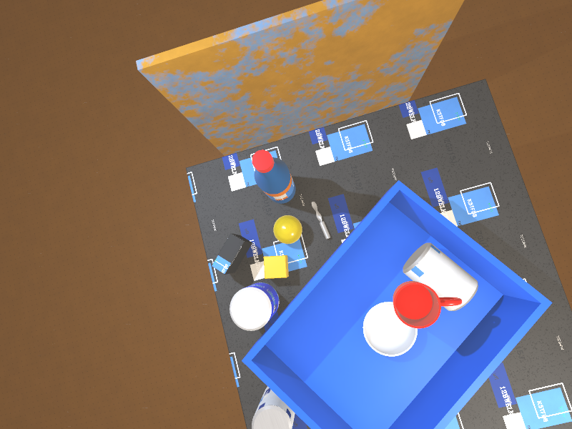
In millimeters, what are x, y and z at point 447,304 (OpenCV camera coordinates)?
(250, 139, 545)

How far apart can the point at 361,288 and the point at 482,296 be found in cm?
22.6

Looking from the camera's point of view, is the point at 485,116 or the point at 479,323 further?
the point at 485,116

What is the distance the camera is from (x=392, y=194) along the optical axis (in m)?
0.591

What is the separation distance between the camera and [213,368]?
146.6cm

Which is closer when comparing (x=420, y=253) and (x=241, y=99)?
(x=420, y=253)

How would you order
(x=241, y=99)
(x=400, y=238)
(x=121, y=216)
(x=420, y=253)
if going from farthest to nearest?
(x=121, y=216)
(x=241, y=99)
(x=400, y=238)
(x=420, y=253)

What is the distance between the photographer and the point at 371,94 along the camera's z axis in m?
1.073

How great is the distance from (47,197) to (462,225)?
1.734m

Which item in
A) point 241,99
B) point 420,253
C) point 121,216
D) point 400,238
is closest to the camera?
point 420,253

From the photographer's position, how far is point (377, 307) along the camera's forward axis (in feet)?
2.202

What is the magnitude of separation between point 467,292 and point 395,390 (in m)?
0.233

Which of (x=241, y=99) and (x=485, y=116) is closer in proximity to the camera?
(x=485, y=116)

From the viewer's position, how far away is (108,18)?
1707 millimetres

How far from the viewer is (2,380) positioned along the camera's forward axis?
1558mm

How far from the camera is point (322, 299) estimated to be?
698 millimetres

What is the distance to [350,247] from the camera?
703mm

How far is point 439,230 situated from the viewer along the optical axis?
2.032 feet

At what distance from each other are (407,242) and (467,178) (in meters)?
0.173

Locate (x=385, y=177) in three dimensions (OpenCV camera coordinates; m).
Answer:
(0.202, -0.075, 0.715)

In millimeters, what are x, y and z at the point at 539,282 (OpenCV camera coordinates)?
(476, 128, 662)

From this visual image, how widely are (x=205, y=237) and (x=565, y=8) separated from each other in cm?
178.2

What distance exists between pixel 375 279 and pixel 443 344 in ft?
0.562
